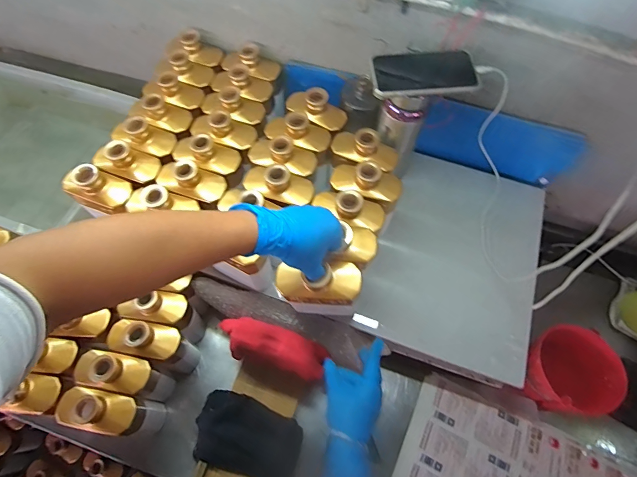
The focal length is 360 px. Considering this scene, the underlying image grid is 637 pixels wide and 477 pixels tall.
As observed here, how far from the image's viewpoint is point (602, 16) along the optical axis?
1.497 feet

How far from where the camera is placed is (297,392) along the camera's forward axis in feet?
2.163

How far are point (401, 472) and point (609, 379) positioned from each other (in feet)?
1.265

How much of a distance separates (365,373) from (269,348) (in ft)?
0.552

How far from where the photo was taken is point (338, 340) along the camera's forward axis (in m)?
0.615

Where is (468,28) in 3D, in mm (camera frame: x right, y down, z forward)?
(214, -300, 519)

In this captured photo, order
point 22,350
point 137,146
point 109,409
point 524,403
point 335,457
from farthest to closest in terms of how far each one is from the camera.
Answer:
point 524,403, point 137,146, point 109,409, point 335,457, point 22,350

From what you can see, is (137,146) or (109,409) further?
(137,146)

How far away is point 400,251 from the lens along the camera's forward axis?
0.694m

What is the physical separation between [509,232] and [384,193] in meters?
0.262

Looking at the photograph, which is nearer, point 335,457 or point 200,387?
point 335,457

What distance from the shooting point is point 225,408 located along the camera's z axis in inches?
24.11

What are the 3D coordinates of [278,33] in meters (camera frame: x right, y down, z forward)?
(-0.071, -0.368, 0.652)

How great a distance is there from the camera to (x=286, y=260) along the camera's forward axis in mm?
396

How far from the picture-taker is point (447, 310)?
0.650m

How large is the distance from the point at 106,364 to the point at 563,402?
2.385ft

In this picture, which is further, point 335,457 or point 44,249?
point 335,457

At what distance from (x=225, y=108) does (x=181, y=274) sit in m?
0.400

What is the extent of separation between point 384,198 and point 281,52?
35.2cm

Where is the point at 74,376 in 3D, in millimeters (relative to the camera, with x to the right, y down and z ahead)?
(-376, 212, 560)

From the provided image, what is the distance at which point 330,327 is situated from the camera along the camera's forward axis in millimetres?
612

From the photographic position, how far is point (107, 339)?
58.5cm

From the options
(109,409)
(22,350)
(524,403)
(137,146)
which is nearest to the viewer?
(22,350)
